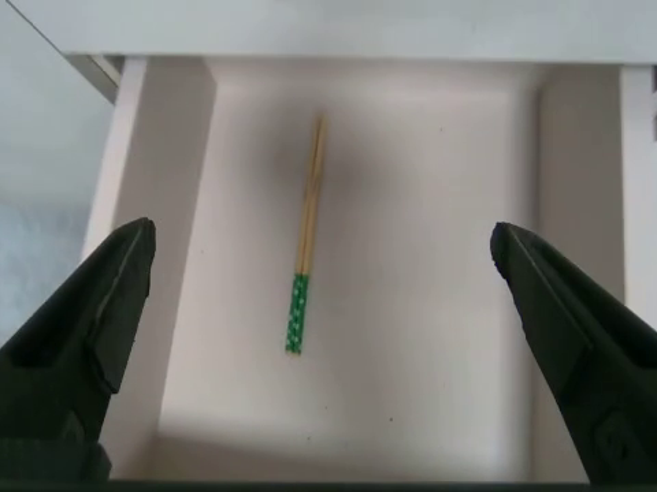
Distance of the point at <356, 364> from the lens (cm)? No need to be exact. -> 42 cm
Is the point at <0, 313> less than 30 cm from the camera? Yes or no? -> no
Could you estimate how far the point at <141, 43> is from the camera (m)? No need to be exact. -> 0.27 m
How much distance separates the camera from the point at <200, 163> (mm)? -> 442 mm
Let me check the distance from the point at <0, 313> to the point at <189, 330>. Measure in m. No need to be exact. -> 0.67 m
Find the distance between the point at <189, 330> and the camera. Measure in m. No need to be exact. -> 0.42 m
